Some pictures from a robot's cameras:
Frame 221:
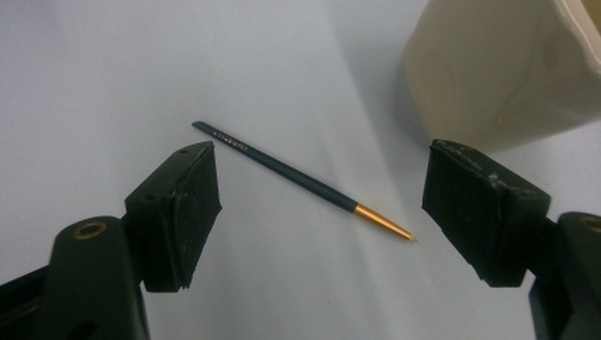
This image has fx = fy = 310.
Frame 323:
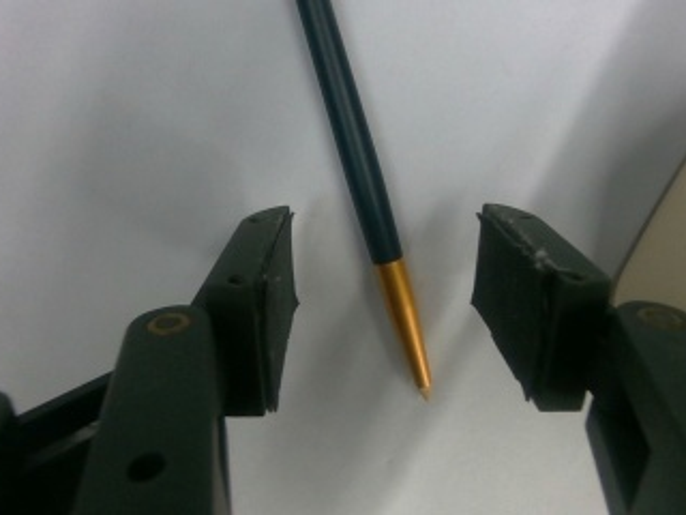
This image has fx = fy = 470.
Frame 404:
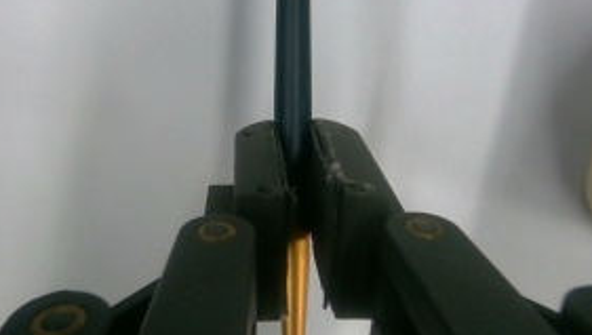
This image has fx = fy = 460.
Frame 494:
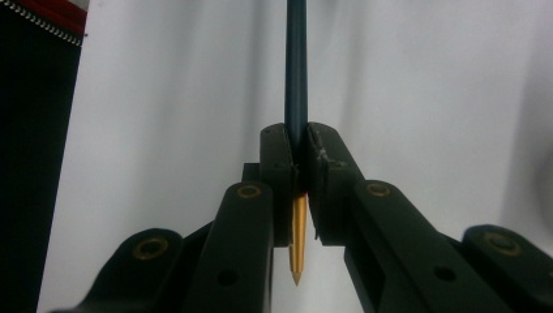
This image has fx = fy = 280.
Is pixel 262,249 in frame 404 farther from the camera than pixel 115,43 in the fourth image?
No
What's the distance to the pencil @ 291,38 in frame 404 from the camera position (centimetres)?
~9.2 cm
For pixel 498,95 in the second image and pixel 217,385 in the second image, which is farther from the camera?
Pixel 498,95 in the second image
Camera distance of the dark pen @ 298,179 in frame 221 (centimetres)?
~18.0 cm
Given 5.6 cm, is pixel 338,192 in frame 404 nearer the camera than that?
No
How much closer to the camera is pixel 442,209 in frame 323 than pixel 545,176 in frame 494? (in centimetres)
4.7 cm
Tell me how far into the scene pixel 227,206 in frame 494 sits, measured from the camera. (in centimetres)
~6.7 cm
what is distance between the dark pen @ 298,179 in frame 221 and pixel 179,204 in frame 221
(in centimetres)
~11.2 cm
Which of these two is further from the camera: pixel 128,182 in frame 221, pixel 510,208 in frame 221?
Pixel 128,182 in frame 221
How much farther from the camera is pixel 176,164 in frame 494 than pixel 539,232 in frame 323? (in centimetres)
7.5 cm
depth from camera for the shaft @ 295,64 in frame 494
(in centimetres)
~9.6 cm
